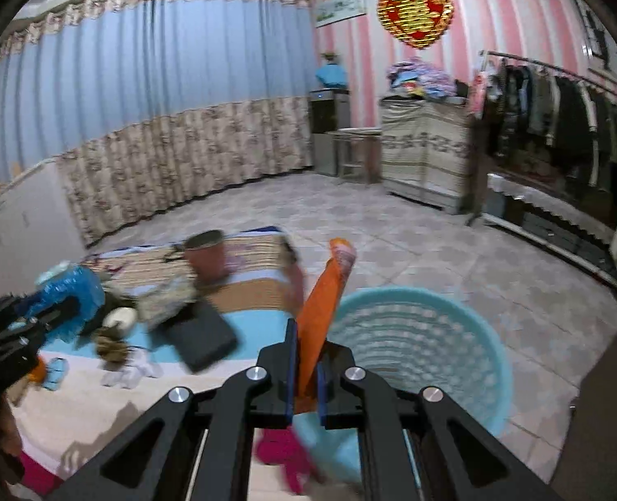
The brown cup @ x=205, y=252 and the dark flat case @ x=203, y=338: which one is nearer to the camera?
It looks like the dark flat case is nearer.
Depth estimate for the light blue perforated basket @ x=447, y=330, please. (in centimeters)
The camera is 30 centimeters from the light blue perforated basket @ x=447, y=330.
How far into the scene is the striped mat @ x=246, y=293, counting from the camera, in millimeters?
That's 367 millimeters.
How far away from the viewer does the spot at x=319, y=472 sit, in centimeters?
It's about 15 centimeters away.
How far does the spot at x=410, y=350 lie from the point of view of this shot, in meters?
About 0.35 meters.
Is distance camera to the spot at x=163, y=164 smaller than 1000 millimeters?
no
